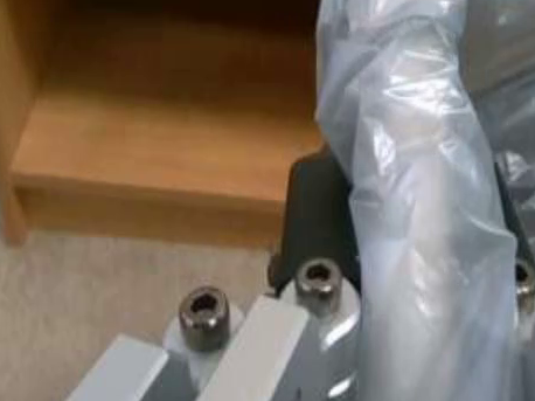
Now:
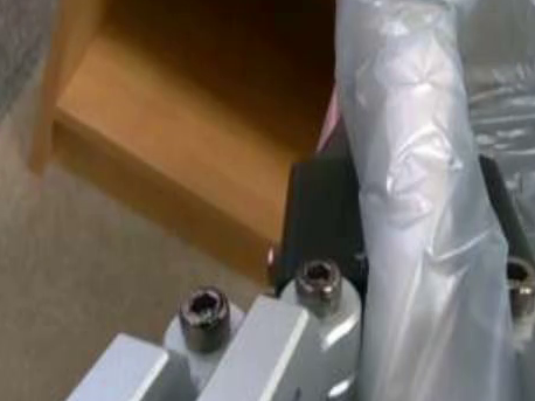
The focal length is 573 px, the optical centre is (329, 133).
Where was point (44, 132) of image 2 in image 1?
[10, 203]
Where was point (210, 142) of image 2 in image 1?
[163, 139]
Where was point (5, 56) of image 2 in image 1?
out of view
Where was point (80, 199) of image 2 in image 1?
[63, 250]
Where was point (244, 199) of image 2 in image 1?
[206, 173]
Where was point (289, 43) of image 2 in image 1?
[223, 24]
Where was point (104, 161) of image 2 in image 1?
[72, 204]
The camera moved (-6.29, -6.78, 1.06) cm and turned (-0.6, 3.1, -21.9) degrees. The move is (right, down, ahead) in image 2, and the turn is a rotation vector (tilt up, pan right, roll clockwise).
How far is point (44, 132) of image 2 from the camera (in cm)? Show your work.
Match in image 1: (10, 203)
Lens distortion: small, but non-square pixels can throw off triangulation
Depth ≈ 44.6 cm
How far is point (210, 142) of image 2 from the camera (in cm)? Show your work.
Match in image 1: (163, 139)
Lens distortion: small
With the camera's turn undone = (163, 139) rotated by (0.6, -3.1, 21.9) degrees = (141, 64)
Disparity in y = 64 - 142 = -78 px
Pixels from centre = 64 - 133 = -69 px
Depth = (focal length * move down - pixels from centre * move ahead) / disparity = (573 * (-6.78) - (-69) * 1.06) / (-78) = (-3884.94 - (-73.14)) / (-78) = -3811.8 / (-78) = 48.9 cm
